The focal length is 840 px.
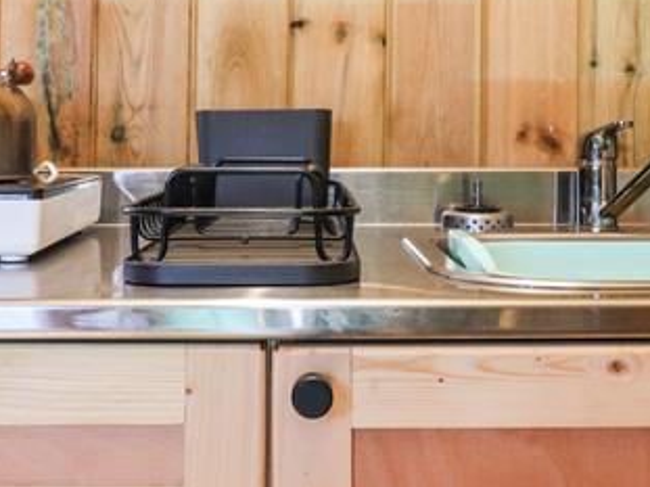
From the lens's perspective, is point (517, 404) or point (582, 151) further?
point (582, 151)

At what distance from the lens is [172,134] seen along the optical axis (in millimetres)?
1309

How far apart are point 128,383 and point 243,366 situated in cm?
10

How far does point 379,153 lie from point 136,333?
682 mm

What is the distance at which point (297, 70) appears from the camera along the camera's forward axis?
130cm

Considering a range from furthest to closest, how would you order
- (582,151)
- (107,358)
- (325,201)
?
(582,151), (325,201), (107,358)

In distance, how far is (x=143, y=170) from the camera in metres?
1.25

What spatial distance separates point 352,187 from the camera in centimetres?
127

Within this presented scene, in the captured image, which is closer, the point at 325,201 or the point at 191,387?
the point at 191,387

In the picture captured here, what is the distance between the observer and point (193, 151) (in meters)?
1.32

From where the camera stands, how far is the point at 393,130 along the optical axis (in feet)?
4.33

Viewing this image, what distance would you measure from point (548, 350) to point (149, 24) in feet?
2.74

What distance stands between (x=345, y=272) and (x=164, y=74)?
0.64 m

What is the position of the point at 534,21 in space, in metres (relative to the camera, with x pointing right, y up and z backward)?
(0.33, 0.35, -1.30)

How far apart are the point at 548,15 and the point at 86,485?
960mm

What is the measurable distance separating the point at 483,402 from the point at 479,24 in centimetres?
74

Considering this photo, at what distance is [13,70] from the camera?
1044 millimetres

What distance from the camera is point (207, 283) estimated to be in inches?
30.5

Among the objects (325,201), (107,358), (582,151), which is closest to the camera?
(107,358)

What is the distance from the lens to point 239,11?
4.23 feet

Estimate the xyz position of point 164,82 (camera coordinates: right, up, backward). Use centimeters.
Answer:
(-25, 25, -130)

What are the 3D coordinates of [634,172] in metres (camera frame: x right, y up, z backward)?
(0.47, 0.11, -1.29)

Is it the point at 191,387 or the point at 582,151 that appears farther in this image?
the point at 582,151
